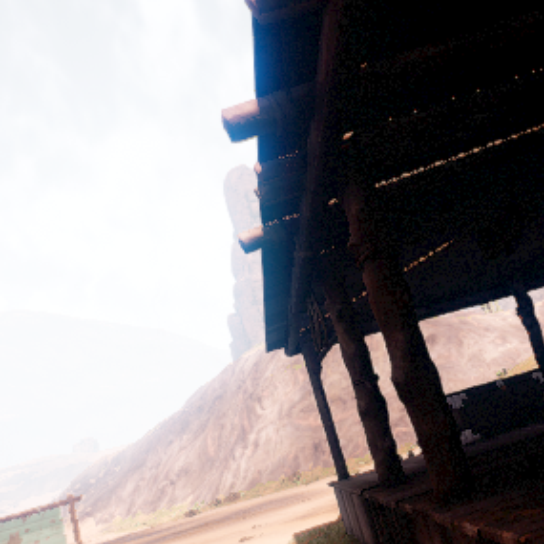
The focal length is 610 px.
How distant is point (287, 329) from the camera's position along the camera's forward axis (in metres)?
9.69

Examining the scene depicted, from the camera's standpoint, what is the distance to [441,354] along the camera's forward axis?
140 feet

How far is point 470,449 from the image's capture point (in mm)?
8151

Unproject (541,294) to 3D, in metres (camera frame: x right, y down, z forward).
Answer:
(29.61, 2.67, 64.19)

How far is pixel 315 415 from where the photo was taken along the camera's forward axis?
43.0 meters

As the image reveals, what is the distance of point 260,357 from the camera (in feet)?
206

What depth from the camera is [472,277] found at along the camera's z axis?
11113mm

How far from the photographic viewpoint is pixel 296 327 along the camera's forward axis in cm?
910

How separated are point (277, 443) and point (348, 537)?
35.1m

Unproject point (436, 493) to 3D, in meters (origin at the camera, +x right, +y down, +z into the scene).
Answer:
(1.16, 1.56, 4.08)

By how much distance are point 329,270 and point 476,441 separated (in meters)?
4.47

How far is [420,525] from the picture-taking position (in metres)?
4.46

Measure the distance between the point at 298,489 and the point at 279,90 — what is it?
95.1 feet

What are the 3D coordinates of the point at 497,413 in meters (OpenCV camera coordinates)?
(3.80, 2.39, 9.76)

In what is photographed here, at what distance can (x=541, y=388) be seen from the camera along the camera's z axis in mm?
10265
